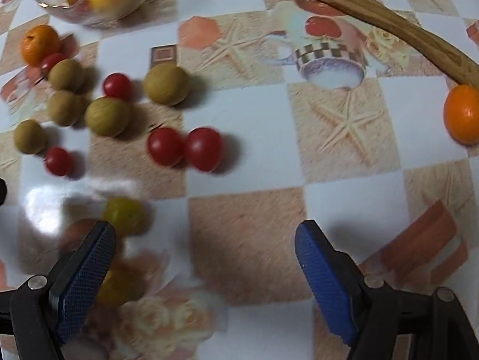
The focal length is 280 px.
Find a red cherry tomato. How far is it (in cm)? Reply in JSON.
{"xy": [205, 145], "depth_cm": 14.4}
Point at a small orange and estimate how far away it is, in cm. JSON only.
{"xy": [40, 42], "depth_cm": 18.2}
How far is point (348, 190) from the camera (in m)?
0.143
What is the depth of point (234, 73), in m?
0.173
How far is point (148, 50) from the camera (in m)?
0.190
